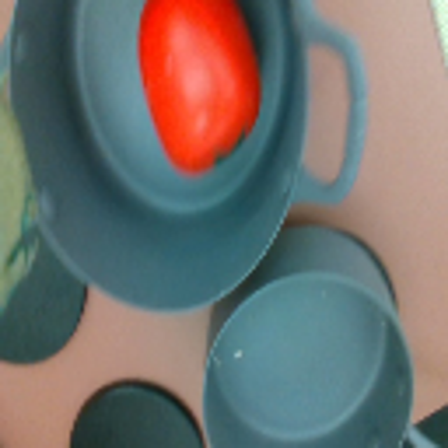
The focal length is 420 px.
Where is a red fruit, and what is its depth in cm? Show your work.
Position in the image: (197, 61)
Opposite edges: (149, 92), (255, 70)
Size in the image = sqrt((255 - 149)^2 + (92 - 70)^2) = 108 px
Physical size ≈ 5.5 cm
Distance = focal length * physical size / size in the image = 420 * 5.5 / 108 = 21.4 cm
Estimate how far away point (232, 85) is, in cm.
21.5
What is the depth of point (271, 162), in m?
0.24
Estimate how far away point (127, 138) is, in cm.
25.4
